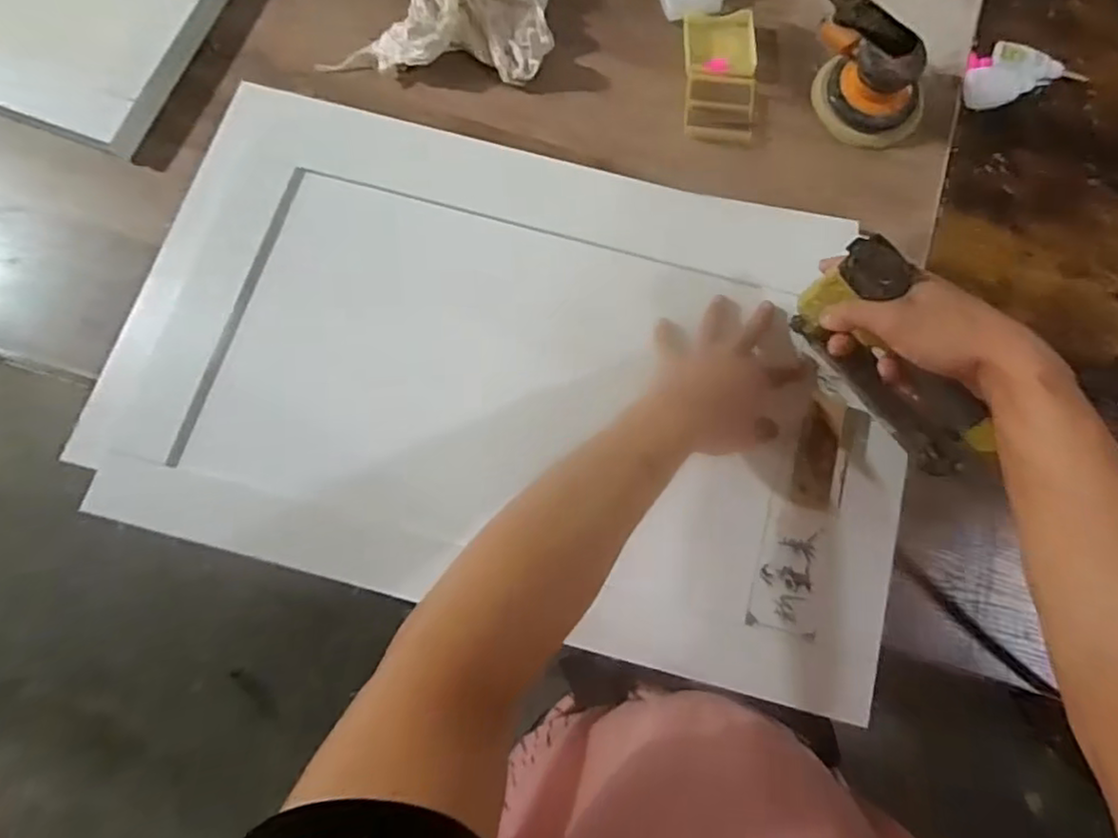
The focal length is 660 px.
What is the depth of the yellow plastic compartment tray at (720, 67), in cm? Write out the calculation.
Edge pixels: (718, 14), (723, 141)
Actual size ≈ 14.1 cm
Size in the image = √((723 − 718)² + (141 − 14)²) = 127 px
Distance from the camera = focal length × actual size / size in the image = 660 × 14.1 / 127 = 73.3 cm
